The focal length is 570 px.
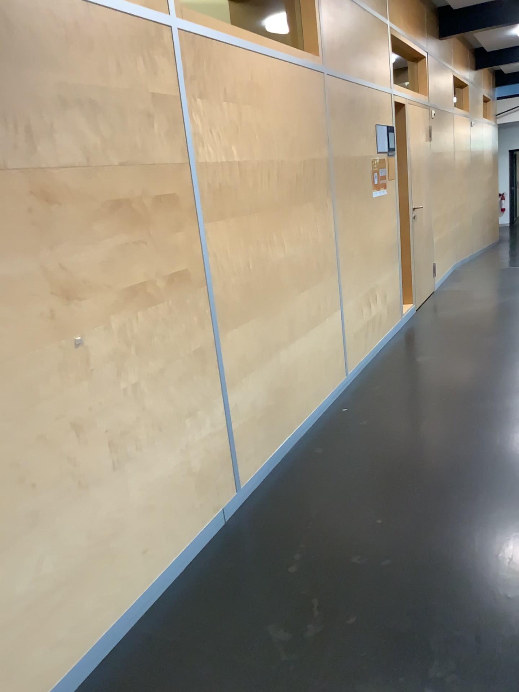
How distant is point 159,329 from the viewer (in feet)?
7.03

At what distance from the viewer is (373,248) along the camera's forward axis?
459cm

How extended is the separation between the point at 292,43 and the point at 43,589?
9.63ft

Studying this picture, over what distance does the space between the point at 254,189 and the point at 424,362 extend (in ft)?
6.98

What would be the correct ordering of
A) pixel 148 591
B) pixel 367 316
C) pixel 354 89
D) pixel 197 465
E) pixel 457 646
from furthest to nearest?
1. pixel 367 316
2. pixel 354 89
3. pixel 197 465
4. pixel 148 591
5. pixel 457 646

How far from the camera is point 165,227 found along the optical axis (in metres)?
2.16

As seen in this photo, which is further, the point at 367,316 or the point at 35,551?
the point at 367,316

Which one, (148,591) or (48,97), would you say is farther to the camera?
(148,591)

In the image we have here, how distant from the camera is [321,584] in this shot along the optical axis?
6.86 ft

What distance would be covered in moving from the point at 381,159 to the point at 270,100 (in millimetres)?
2070

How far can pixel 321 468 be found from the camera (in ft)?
9.65

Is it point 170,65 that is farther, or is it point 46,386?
point 170,65

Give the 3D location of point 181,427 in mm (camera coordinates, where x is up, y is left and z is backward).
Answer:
(-353, 308, -2287)

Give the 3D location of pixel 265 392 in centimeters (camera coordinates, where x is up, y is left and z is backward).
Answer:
(-28, -3, -295)

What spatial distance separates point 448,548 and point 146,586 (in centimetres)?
115

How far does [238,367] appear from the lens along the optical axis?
269 centimetres

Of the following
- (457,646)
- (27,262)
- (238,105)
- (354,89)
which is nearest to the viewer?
(27,262)

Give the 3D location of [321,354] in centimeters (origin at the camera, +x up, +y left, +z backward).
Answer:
(-10, -40, -363)

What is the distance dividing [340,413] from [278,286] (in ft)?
3.32

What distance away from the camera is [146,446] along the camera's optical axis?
2.08 m

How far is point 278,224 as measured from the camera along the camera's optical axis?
9.96 ft

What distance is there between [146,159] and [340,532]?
1.66m

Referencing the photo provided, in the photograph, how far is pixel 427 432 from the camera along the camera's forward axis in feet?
10.5
